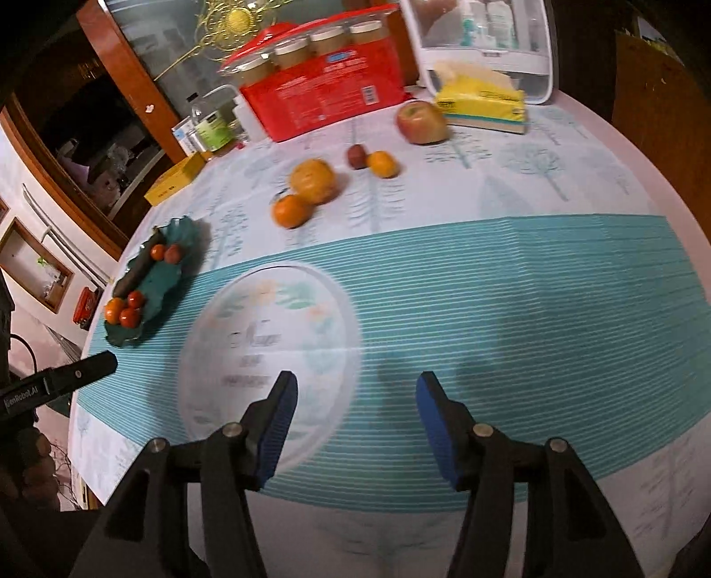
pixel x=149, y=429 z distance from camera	21.6 centimetres.
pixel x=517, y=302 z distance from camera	17.7 centimetres.
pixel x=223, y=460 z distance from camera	6.0 centimetres.
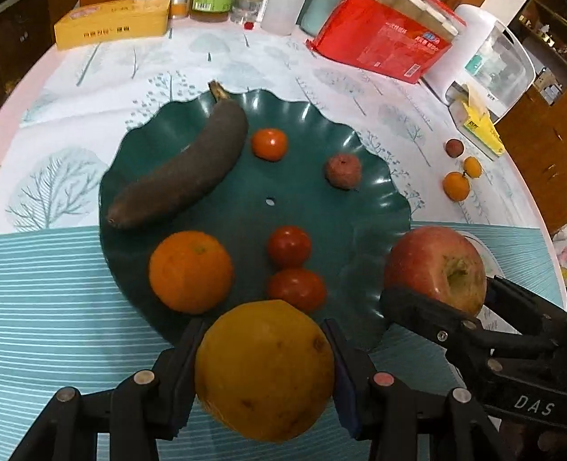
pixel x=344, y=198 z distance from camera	23.5 centimetres.
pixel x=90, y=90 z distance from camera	21.9 centimetres.
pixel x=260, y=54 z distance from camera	34.3 centimetres.
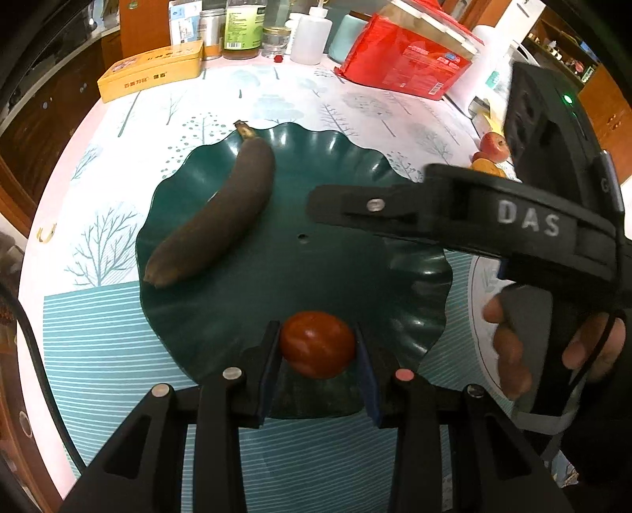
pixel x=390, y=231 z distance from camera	8.9 centimetres.
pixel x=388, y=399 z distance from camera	6.9 centimetres.
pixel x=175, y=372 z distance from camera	13.1 centimetres.
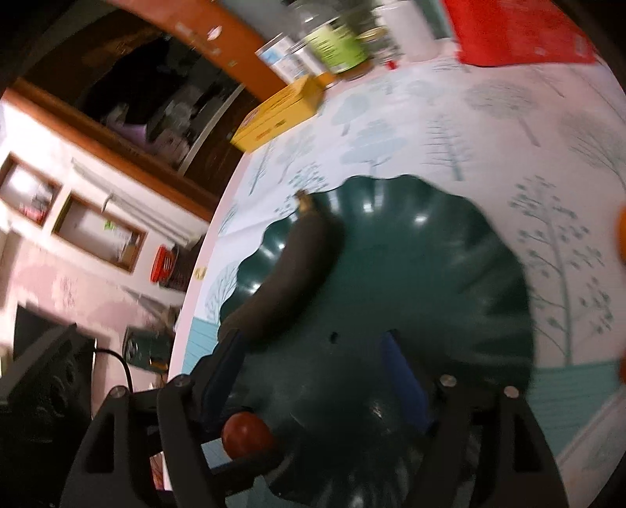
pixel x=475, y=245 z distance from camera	10.9 centimetres.
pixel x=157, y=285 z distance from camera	120.0 centimetres.
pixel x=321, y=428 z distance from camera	13.7 centimetres.
